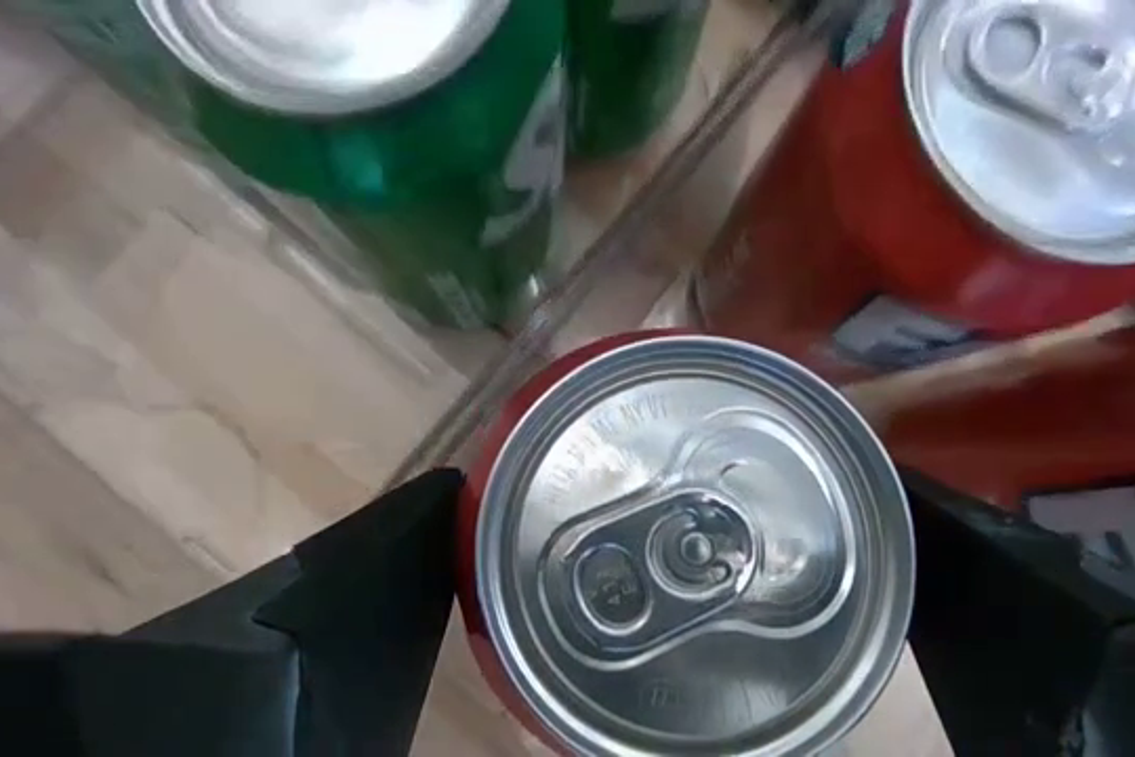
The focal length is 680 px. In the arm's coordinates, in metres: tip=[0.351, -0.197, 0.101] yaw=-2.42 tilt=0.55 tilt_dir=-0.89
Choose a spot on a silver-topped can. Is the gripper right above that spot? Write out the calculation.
Silver-topped can: at (690, 556)
Going straight down, the gripper lands at: (662, 499)
Gap right in the picture: about 0.000 m
Gap up in the picture: about -0.007 m
Picture right, in the arm's axes = (cos(yaw), sin(yaw)) = (cos(-2.42), sin(-2.42)) = (-0.751, -0.661)
Picture up, in the arm's axes = (-sin(yaw), cos(yaw)) = (0.661, -0.751)
Move = gap right * picture right + gap up * picture up = 0.000 * (-0.751, -0.661) + (-0.007) * (0.661, -0.751) = (-0.005, 0.005) m
Goal = tip + move = (0.351, -0.197) + (-0.005, 0.005) = (0.346, -0.192) m
Distance to move = sqrt((-0.005)^2 + 0.005^2) = 0.007 m
Lined up (within 0.02 m)? 0.007 < 0.02, so yes
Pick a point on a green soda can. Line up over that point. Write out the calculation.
Green soda can: at (381, 106)
Going straight down, the gripper lands at: (662, 499)
Gap right in the picture: about -0.040 m
Gap up in the picture: about 0.053 m
Picture right, in the arm's axes = (cos(yaw), sin(yaw)) = (cos(-2.42), sin(-2.42)) = (-0.751, -0.661)
Picture up, in the arm's axes = (-sin(yaw), cos(yaw)) = (0.661, -0.751)
Move = gap right * picture right + gap up * picture up = -0.040 * (-0.751, -0.661) + 0.053 * (0.661, -0.751) = (0.065, -0.013) m
Goal = tip + move = (0.351, -0.197) + (0.065, -0.013) = (0.416, -0.210) m
Distance to move = sqrt(0.065^2 + (-0.013)^2) = 0.066 m
Already lined up (within 0.02 m)? 0.066 >= 0.02, so no
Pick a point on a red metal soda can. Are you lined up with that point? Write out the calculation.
Red metal soda can: at (1016, 150)
Going straight down, the gripper lands at: (662, 499)
Gap right in the picture: about 0.047 m
Gap up in the picture: about 0.047 m
Picture right, in the arm's axes = (cos(yaw), sin(yaw)) = (cos(-2.42), sin(-2.42)) = (-0.751, -0.661)
Picture up, in the arm's axes = (-sin(yaw), cos(yaw)) = (0.661, -0.751)
Move = gap right * picture right + gap up * picture up = 0.047 * (-0.751, -0.661) + 0.047 * (0.661, -0.751) = (-0.004, -0.066) m
Goal = tip + move = (0.351, -0.197) + (-0.004, -0.066) = (0.347, -0.263) m
Distance to move = sqrt((-0.004)^2 + (-0.066)^2) = 0.066 m
Lined up (within 0.02 m)? 0.066 >= 0.02, so no
